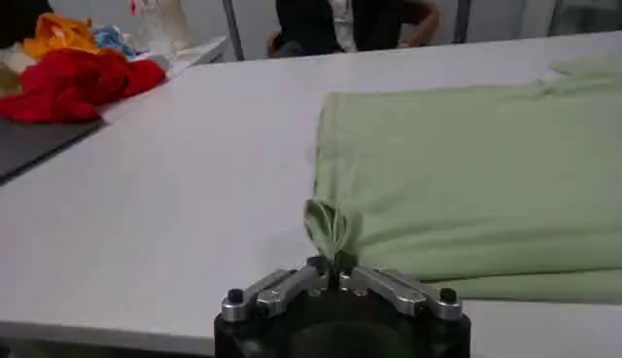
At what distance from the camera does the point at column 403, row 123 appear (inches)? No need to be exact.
Approximately 14in.

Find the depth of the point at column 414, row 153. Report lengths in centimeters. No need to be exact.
Approximately 31cm.

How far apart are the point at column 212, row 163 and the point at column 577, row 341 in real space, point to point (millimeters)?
Approximately 335mm.

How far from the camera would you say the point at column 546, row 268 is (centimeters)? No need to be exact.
Approximately 20cm.

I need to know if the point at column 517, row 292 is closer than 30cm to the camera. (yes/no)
Yes.

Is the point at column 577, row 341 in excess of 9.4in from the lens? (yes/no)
No.

